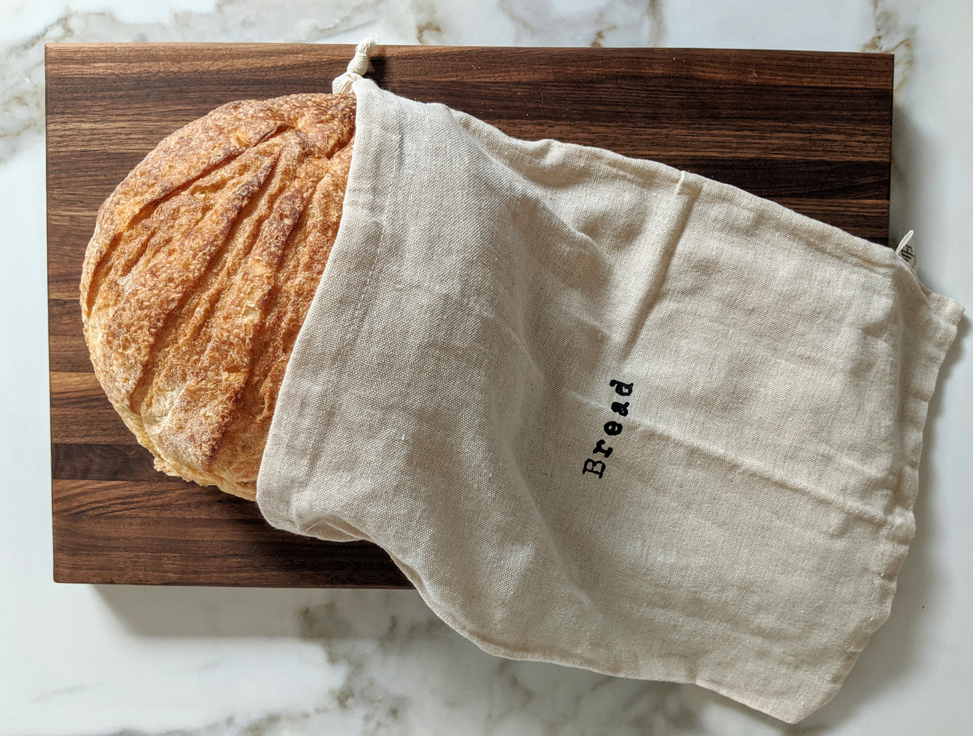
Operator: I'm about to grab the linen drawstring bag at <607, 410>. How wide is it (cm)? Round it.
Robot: 29
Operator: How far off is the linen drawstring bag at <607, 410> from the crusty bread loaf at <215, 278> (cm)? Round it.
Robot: 22
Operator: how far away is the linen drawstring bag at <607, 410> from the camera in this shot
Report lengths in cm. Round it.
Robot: 52
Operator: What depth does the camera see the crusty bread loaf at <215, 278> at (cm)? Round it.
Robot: 45
